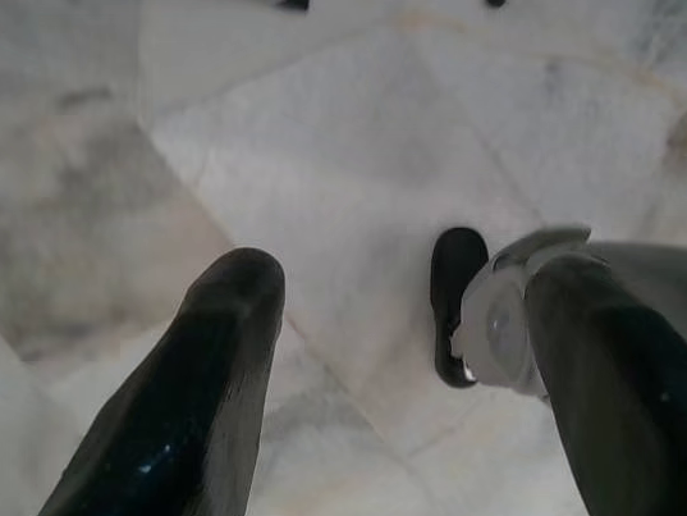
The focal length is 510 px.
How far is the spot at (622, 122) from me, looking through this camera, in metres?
~0.592 m
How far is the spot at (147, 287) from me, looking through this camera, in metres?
~0.624 m
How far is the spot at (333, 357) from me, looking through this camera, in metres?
~0.620 m
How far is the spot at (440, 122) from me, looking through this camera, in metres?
~0.600 m
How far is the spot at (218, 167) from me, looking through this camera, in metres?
~0.611 m
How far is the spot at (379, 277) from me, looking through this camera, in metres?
~0.613 m
